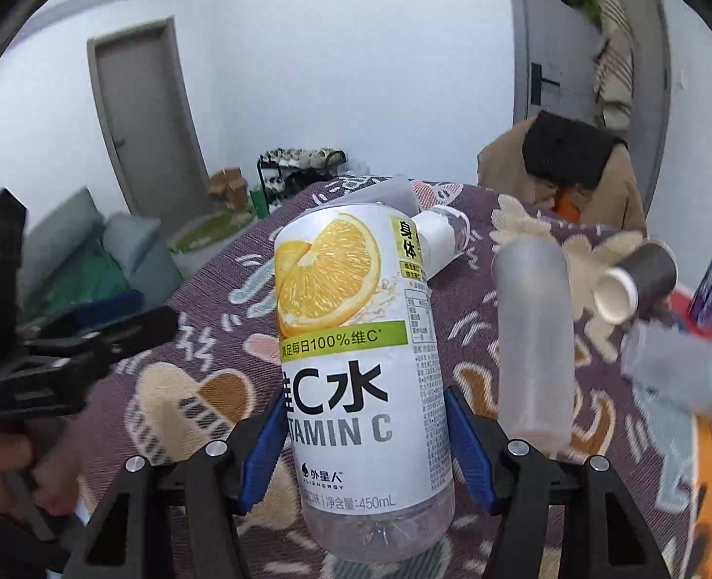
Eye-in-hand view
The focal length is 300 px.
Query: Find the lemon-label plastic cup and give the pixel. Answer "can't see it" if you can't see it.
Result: (361,369)
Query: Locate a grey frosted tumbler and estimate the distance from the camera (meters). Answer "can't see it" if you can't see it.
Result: (536,339), 0.195 m
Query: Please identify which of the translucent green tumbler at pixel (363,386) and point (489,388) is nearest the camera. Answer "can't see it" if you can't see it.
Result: can't see it
